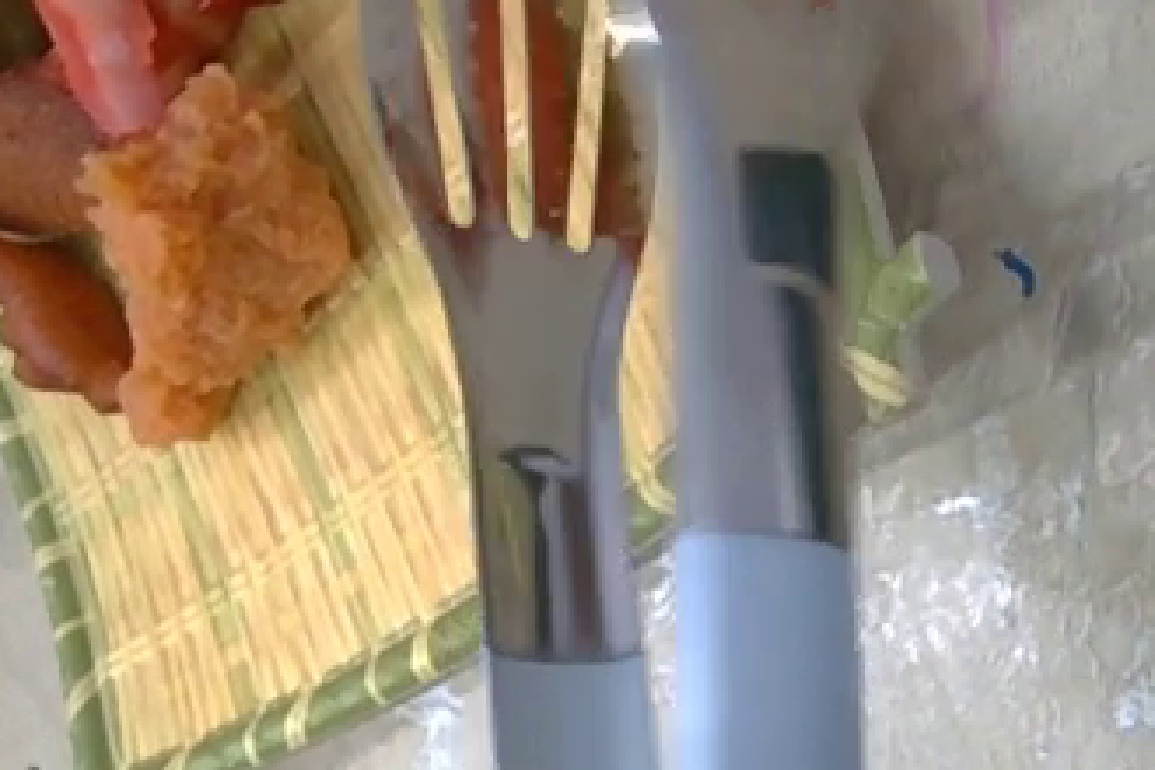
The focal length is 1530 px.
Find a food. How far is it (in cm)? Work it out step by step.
Location: (218, 218)
Endpoints: (113, 148), (268, 355)
Size in the image = √((268 − 113)² + (355 − 148)²) = 259 px
Real size ≈ 4.3 cm
Depth = focal length × real size ÷ size in the image = 1530 × 4.3 ÷ 259 = 25.4 cm
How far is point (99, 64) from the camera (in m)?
0.249
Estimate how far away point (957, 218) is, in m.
0.209
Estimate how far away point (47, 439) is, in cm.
32.2
